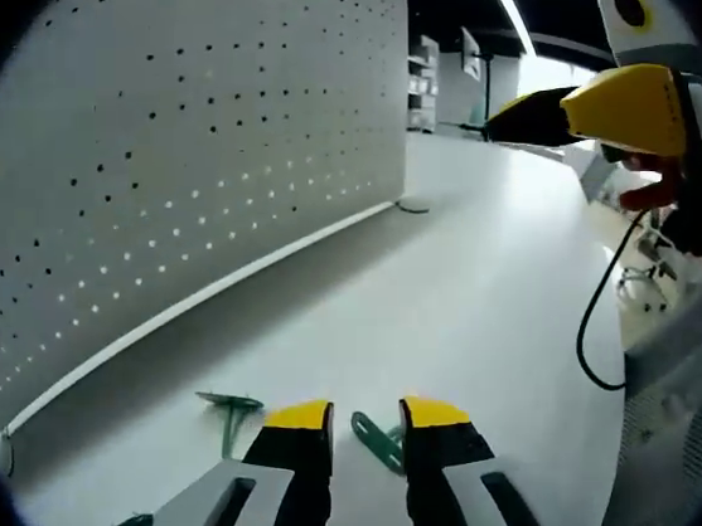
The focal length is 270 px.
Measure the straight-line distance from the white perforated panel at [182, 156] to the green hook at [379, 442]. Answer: about 24.4 centimeters
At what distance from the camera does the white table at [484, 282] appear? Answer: about 24.3 centimeters
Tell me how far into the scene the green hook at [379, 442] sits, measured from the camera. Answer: about 11.7 centimeters
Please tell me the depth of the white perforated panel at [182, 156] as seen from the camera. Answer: about 17.5 centimeters
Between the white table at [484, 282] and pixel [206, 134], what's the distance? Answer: about 29.2 centimeters
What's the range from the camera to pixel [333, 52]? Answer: about 23.0 centimeters
